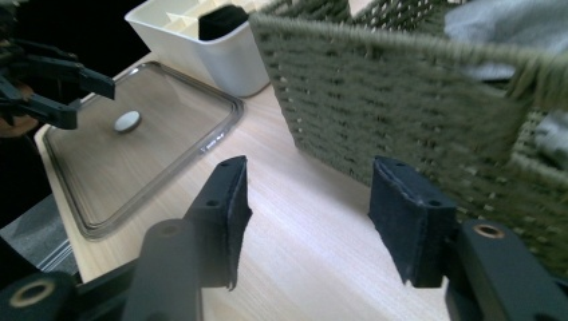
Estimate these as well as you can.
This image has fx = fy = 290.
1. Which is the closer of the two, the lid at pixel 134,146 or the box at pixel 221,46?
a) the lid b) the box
b
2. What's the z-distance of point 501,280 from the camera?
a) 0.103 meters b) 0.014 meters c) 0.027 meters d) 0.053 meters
d
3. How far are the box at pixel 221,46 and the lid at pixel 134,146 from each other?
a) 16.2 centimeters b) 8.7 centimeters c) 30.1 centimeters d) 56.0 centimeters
a
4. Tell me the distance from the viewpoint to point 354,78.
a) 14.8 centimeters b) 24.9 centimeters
a
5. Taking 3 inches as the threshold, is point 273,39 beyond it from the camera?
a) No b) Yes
b
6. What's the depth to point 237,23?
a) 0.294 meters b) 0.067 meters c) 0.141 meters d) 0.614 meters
a
